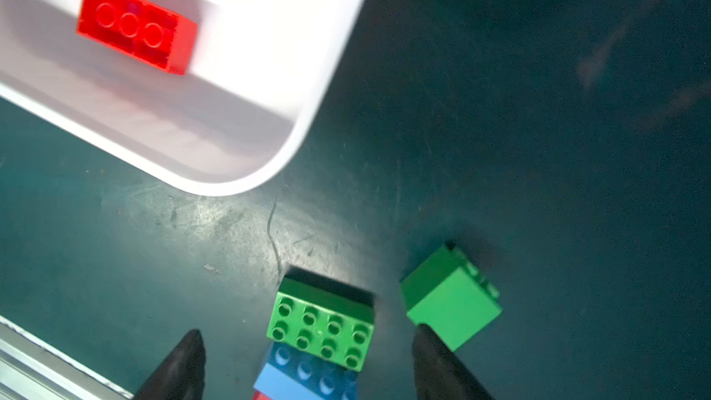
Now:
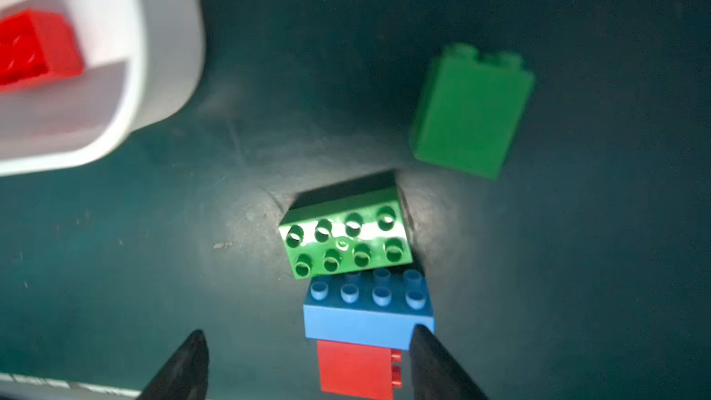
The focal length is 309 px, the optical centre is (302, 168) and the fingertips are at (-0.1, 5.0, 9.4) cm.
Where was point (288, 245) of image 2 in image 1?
[278, 310]
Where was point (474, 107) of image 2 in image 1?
[458, 307]
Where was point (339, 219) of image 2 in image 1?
[326, 314]
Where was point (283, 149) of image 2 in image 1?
[307, 230]
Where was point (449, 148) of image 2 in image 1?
[432, 320]
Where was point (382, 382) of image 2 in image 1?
out of view
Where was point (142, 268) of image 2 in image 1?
[124, 244]
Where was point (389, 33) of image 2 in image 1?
[425, 210]
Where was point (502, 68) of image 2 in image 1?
[485, 294]
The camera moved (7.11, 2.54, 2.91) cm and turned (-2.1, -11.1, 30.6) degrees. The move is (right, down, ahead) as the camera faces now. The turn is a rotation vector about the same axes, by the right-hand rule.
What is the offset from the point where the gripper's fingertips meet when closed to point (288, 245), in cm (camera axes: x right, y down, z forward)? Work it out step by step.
In image 1: (278, 310)
Lens distortion: small
Corrected for the turn = (278, 310) rotated by (2.1, 11.1, -30.6) degrees = (409, 277)
Disparity in x = 409 - 288 = 121 px
Pixels from centre = 409 - 302 = 107 px
Depth = (focal length * move right - pixels from centre * move ahead) / disparity = (309 * 7.11 - 107 * 2.91) / 121 = (2196.99 - 311.37) / 121 = 1885.62 / 121 = 15.6 cm
Right of the camera ≈ -0.7 cm
Down from the camera ≈ 3.7 cm
Offset = (right, down, depth) - fingertips = (-0.7, 3.7, 15.6) - (-0.1, 5.0, 9.4) = (-0.6, -1.3, 6.2) cm
Between the fingers? no
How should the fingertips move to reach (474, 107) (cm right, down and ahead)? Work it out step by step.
In image 1: (458, 307)
Lens distortion: small
Corrected for the turn = (458, 307) rotated by (2.1, 11.1, -30.6) degrees = (594, 185)
Disparity in x = 594 - 474 = 120 px
Pixels from centre = 594 - 302 = 292 px
Depth = (focal length * move right - pixels from centre * move ahead) / disparity = (309 * 7.11 - 292 * 2.91) / 120 = (2196.99 - 849.72) / 120 = 1347.27 / 120 = 11.2 cm
Right of the camera ≈ 6.2 cm
Down from the camera ≈ -2.0 cm
Offset = (right, down, depth) - fingertips = (6.2, -2.0, 11.2) - (-0.1, 5.0, 9.4) = (6.3, -7.0, 1.8) cm
Between the fingers? no
